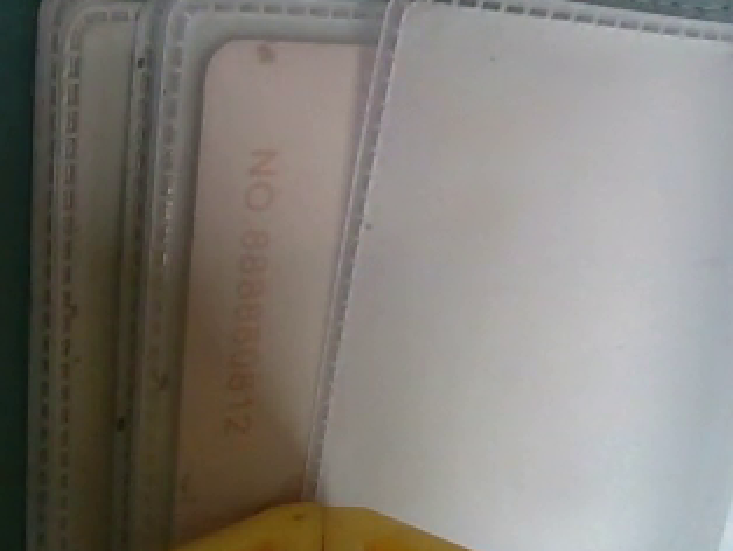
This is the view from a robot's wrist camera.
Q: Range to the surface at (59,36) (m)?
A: 0.070
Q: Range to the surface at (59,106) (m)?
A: 0.072
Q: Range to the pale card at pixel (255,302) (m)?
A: 0.080
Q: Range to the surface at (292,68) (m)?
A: 0.075
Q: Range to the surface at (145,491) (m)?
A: 0.083
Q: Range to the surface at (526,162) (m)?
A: 0.086
